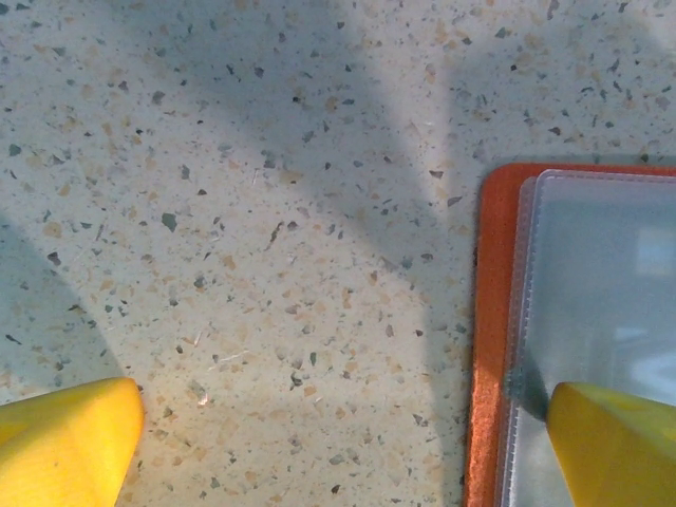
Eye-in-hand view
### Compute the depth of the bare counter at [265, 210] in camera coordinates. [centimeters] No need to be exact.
approx. 10 cm

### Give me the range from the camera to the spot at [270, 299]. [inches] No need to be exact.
approx. 4 in

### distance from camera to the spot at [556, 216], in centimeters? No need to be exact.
approx. 10 cm

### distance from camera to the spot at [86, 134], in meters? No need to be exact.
approx. 0.09 m

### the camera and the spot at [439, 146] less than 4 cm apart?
no

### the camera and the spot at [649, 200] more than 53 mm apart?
yes

